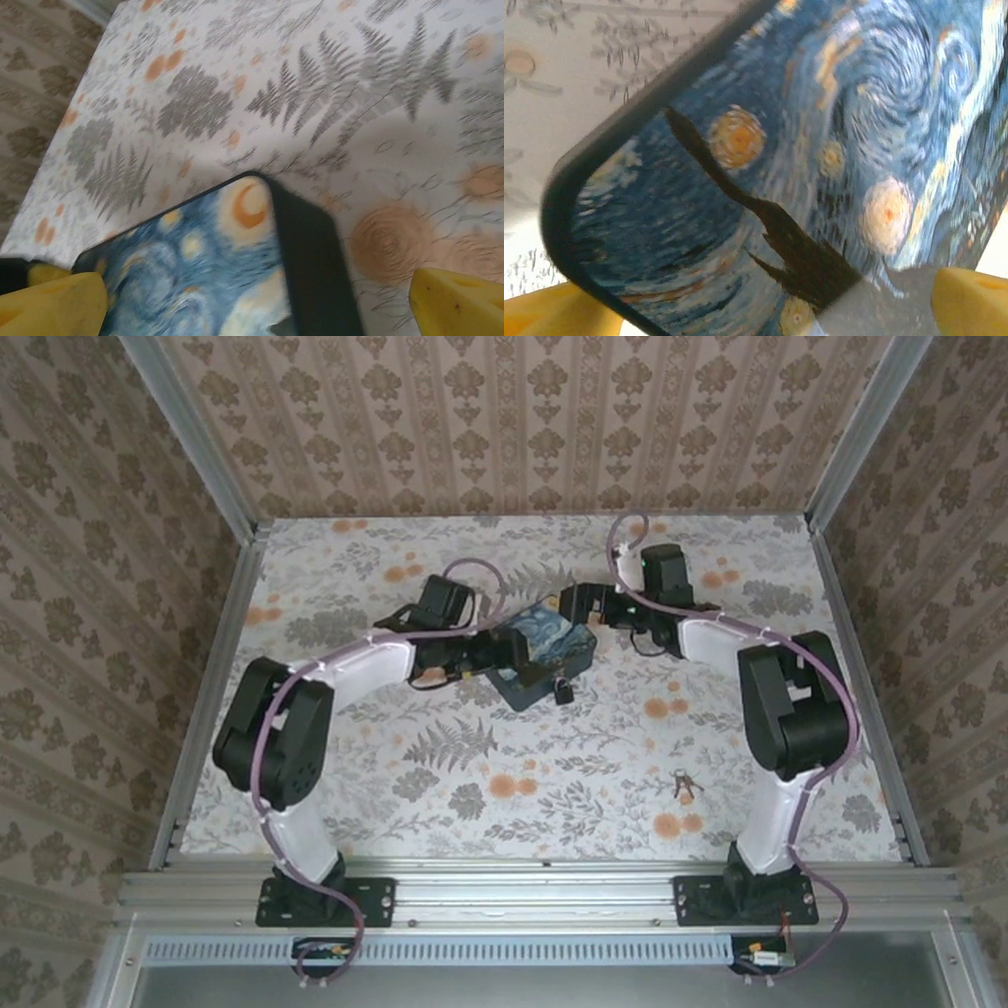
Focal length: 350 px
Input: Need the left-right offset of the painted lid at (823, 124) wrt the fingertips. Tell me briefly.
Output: Approximately 1.1 centimetres to the right.
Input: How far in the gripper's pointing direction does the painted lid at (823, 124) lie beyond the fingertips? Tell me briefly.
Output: About 1.4 centimetres along the axis.
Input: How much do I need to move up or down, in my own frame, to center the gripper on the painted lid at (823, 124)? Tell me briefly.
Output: The painted lid at (823, 124) is 4.2 centimetres up.
